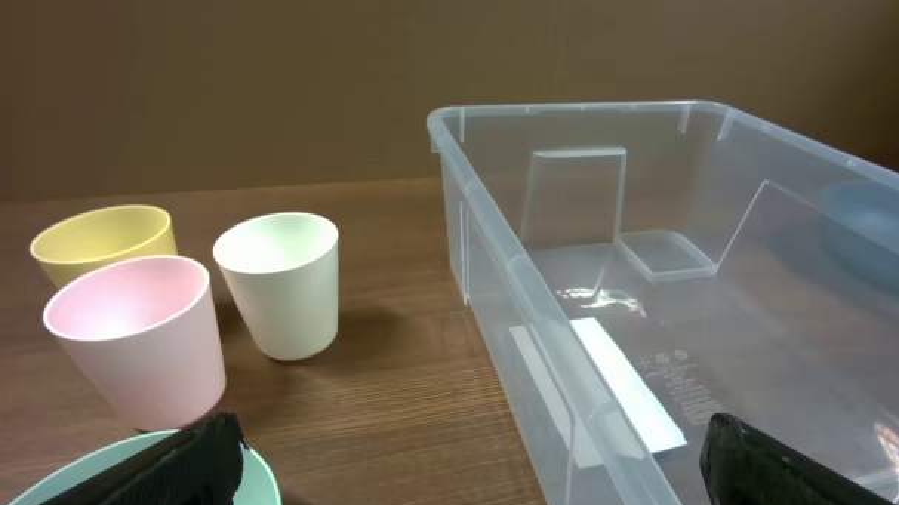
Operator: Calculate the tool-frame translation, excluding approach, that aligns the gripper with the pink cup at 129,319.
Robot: Move 20.4 cm left and 8.0 cm down.
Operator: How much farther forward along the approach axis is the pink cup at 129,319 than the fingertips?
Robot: 16.9 cm along the approach axis.
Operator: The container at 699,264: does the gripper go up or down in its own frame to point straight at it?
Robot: The gripper should go down.
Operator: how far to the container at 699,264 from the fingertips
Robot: Around 41.8 cm to the container at 699,264.
